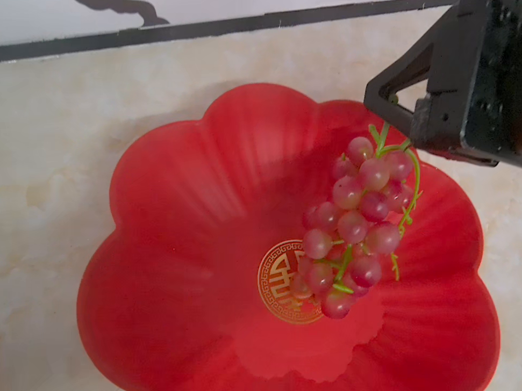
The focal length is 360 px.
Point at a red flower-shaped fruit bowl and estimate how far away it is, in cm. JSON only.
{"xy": [179, 207], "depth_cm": 24.2}
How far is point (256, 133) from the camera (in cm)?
26.9
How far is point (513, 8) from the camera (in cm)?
14.1
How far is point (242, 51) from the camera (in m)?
0.343
